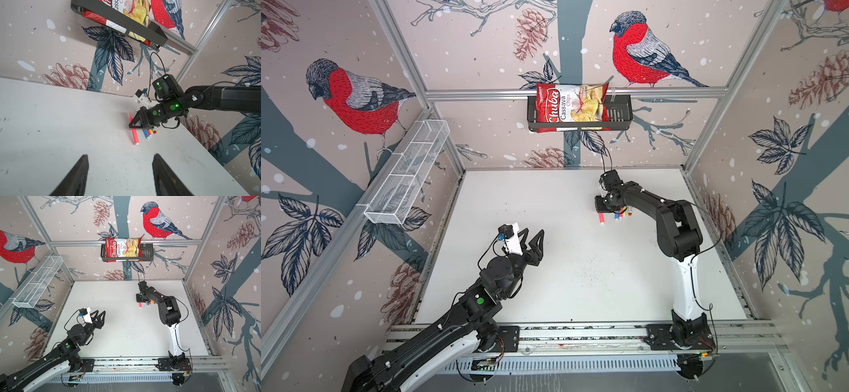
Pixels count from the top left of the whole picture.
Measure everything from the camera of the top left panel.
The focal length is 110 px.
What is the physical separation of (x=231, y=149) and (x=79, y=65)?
0.89 m

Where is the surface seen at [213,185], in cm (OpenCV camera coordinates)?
(31.6, 31.6, 46.8)

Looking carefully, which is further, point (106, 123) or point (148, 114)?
point (106, 123)

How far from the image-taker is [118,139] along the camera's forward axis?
16.80 inches

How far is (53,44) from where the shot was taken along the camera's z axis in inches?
17.75

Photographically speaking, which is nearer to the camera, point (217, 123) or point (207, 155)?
point (207, 155)

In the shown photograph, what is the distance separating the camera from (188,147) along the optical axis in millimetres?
593

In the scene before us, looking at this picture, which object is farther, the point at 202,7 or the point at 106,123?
the point at 202,7

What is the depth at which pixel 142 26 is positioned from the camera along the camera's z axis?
1.365ft

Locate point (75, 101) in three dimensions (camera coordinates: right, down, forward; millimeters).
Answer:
(-253, 14, 480)

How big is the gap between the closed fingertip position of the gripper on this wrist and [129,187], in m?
0.28

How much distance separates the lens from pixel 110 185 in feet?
0.96

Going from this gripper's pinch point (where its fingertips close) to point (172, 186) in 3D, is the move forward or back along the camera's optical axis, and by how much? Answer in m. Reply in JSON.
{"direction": "back", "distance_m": 0.030}

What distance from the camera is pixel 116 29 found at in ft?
1.29

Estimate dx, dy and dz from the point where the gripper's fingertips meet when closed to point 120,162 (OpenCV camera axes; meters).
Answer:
(-0.024, 0.144, 0.261)

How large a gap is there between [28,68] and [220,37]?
3.451 feet

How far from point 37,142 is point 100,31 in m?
0.49

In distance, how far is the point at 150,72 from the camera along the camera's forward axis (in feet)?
2.58

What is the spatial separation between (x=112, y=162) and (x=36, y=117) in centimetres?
28.5

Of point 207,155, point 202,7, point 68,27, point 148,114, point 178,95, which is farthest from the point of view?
point 202,7

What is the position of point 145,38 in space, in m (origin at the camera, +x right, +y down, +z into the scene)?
(0.058, -0.230, 0.458)

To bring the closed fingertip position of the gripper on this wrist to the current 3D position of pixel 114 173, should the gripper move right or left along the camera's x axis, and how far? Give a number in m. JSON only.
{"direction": "left", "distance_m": 0.037}

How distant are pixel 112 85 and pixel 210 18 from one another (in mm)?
732

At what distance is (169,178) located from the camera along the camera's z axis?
6.9 centimetres

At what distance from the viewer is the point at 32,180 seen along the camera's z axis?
0.22 metres

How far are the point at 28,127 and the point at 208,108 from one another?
0.50m

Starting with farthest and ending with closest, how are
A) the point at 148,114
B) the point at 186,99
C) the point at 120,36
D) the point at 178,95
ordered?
1. the point at 120,36
2. the point at 148,114
3. the point at 178,95
4. the point at 186,99
